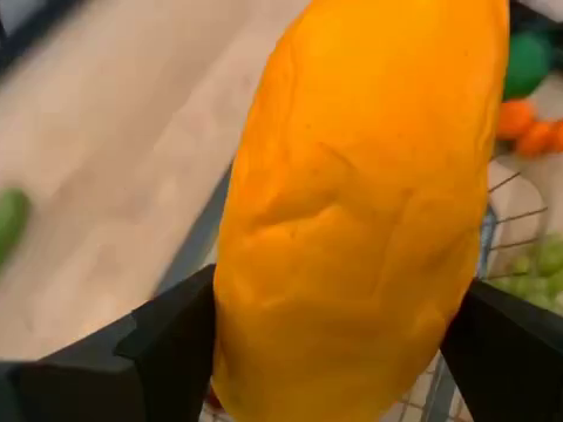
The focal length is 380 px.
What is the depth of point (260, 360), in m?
0.079
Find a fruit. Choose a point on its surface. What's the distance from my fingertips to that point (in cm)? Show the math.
Where the fingertips would meet: at (323, 280), depth: about 11.0 cm
Fruit: at (517, 110), depth: about 43.1 cm
Ahead = object depth - fingertip depth = 43.1 - 11.0 = 32.1 cm
Right of the fingertips: about 25.3 cm
Down from the fingertips: about -13.8 cm
Straight-line distance = sqrt(ahead^2 + right^2 + down^2) = sqrt(32.1^2 + 25.3^2 + (-13.8)^2) = 43.1 cm
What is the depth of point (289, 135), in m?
0.068
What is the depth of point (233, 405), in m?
0.091
